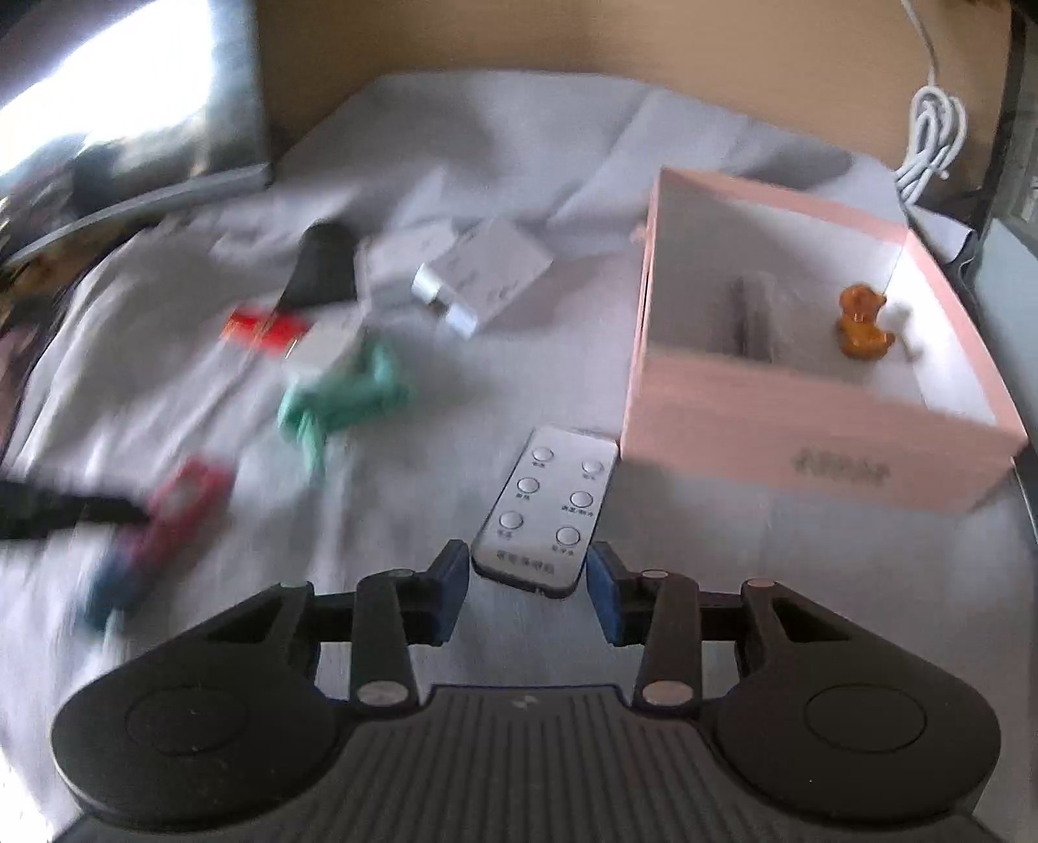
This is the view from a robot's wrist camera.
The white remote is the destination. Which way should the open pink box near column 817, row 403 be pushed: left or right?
left
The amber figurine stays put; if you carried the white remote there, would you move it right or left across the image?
right
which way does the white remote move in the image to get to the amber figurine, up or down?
up
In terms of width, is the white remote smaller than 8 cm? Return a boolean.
true
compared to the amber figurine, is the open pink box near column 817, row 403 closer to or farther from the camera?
closer
